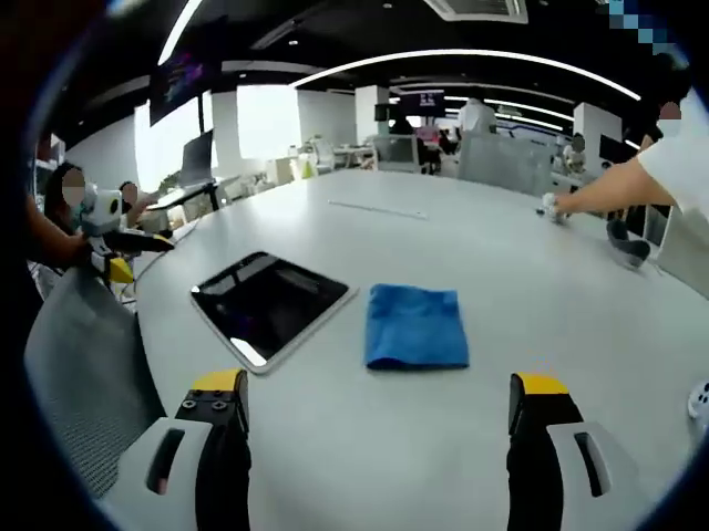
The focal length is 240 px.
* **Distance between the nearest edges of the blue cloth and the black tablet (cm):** 3.7
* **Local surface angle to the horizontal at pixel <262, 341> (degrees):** 1
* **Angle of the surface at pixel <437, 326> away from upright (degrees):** 86
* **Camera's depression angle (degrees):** 31
